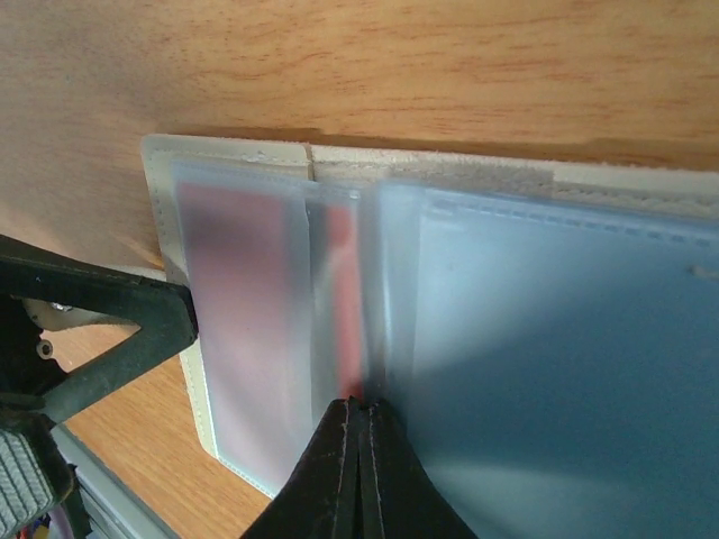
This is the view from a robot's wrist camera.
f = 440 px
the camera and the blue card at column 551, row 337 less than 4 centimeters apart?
No.

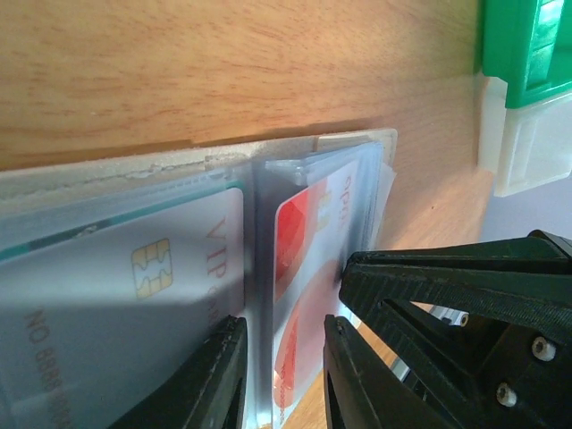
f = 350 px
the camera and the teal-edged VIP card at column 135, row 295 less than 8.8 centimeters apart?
Yes.

